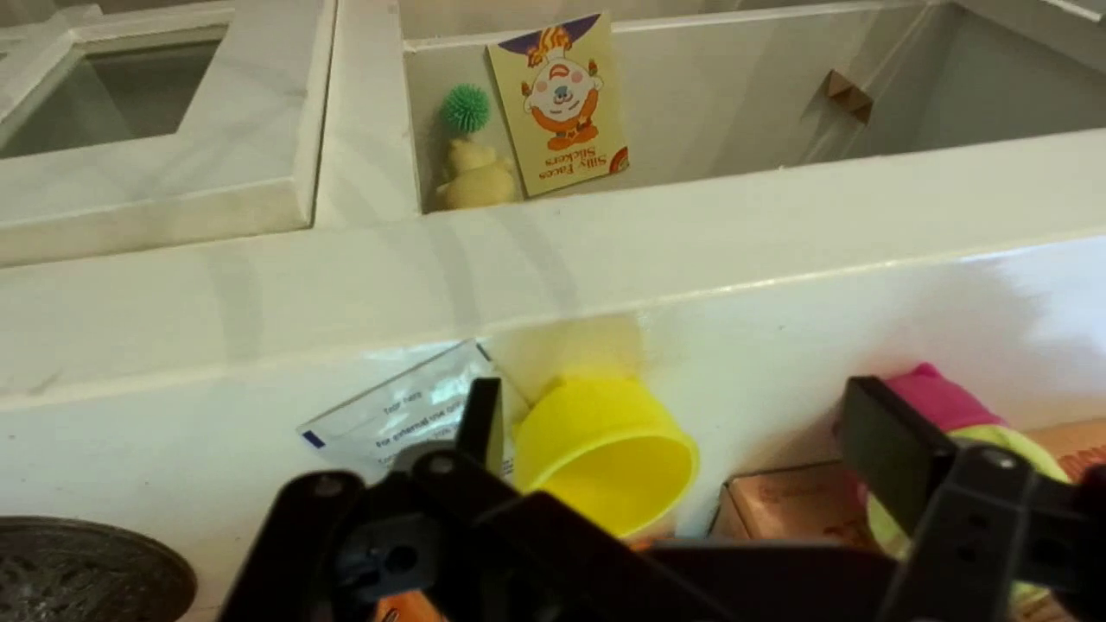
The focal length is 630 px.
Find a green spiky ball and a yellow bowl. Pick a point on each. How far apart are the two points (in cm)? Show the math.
Green spiky ball: at (467, 109), depth ≈ 51.7 cm
Yellow bowl: at (600, 424), depth ≈ 19.2 cm
Offset in the image plane ≈ 21.9 cm
Depth offset = 51.7 - 19.2 = 32.5 cm
Distance = √(offset in the image plane² + depth offset²) = √(21.9² + 32.5²) = 39.2 cm
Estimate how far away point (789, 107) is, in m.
0.61
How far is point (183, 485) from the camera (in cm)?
20.1
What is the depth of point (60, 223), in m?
0.25
